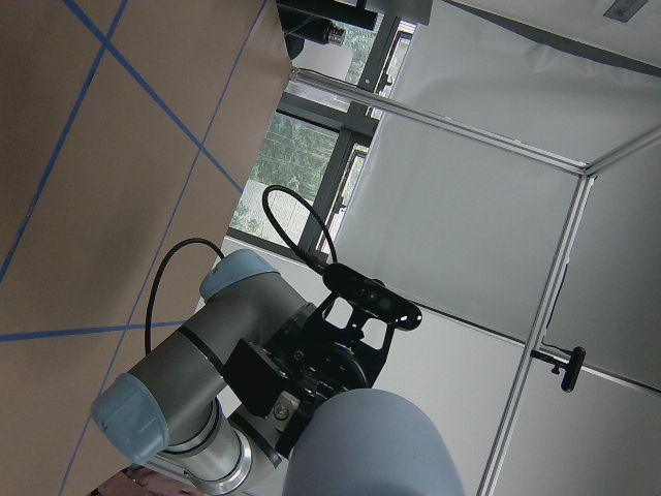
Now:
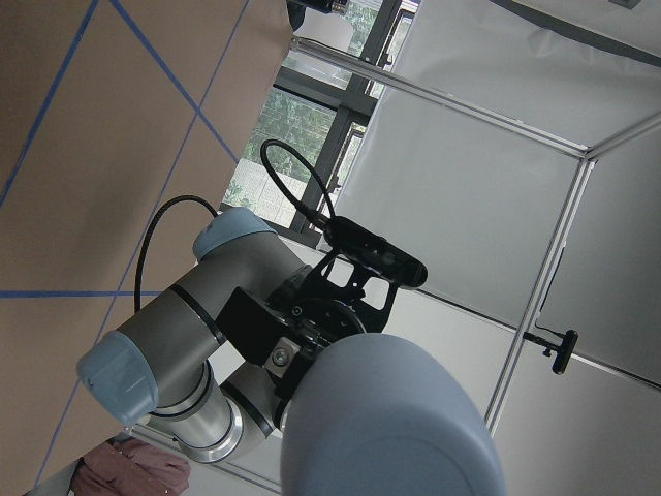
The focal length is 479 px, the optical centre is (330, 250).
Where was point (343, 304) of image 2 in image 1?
[342, 346]
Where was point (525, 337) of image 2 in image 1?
[532, 355]
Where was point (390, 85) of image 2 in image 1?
[389, 110]
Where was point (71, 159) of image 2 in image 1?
[80, 204]
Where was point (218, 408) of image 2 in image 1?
[227, 442]
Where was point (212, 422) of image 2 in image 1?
[221, 455]
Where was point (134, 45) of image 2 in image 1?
[138, 93]
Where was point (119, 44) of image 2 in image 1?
[123, 93]
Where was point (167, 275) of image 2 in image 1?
[176, 305]
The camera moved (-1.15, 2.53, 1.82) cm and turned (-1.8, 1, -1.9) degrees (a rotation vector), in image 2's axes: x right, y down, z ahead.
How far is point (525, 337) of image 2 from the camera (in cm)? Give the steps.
Same point in image 1: (532, 355)
Lens distortion: small
Corrected for the turn = (532, 355) rotated by (1.8, -1, 1.9) degrees = (518, 345)
Disparity in y = 345 - 337 = 8 px, too small to triangulate
Depth ~ 129.0 cm
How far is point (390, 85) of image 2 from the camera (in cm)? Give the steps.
Same point in image 1: (389, 110)
Lens distortion: small
Corrected for the turn = (389, 110) rotated by (1.8, -1, 1.9) degrees = (386, 96)
Disparity in y = 96 - 85 = 11 px
Pixels from centre = 96 - 250 = -154 px
Depth = (focal length * move down - pixels from centre * move ahead) / disparity = (479 * 2.53 - (-154) * 1.82) / 11 = (1211.87 - (-280.28)) / 11 = 1492.15 / 11 = 135.7 cm
